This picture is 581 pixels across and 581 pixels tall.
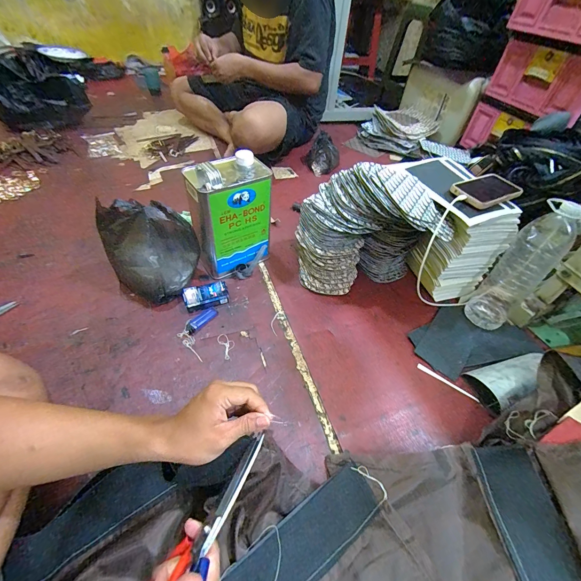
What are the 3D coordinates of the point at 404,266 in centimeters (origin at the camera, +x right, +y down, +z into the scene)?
(30.6, -6.4, 79.9)

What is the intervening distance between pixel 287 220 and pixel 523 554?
0.855 m

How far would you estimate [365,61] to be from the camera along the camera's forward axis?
2.246 m

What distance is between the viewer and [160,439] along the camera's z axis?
12.89 inches

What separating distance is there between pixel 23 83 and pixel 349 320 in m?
1.864

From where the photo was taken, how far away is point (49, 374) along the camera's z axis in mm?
574

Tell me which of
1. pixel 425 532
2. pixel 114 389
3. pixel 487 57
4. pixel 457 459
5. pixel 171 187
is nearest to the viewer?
pixel 425 532

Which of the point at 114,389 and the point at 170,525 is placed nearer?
the point at 170,525

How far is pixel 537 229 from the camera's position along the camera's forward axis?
0.579m

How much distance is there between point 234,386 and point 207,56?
131.6 cm

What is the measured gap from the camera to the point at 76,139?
1299 millimetres

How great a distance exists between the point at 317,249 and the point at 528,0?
1215 millimetres

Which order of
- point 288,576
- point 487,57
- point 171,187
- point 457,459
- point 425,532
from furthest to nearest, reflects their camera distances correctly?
point 487,57
point 171,187
point 457,459
point 425,532
point 288,576

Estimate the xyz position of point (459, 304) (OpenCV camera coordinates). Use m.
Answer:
(0.437, 0.036, 0.766)

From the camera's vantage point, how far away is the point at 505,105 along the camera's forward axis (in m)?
1.197

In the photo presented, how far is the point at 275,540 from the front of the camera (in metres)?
0.423

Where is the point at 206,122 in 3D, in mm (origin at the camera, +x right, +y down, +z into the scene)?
(-396, -791, 1405)

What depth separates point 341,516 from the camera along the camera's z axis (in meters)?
0.436

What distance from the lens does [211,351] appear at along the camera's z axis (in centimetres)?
62.9

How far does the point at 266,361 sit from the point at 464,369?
419 millimetres

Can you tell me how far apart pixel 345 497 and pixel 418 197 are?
560 mm

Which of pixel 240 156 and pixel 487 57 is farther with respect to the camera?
pixel 487 57

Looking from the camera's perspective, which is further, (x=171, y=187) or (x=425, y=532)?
(x=171, y=187)
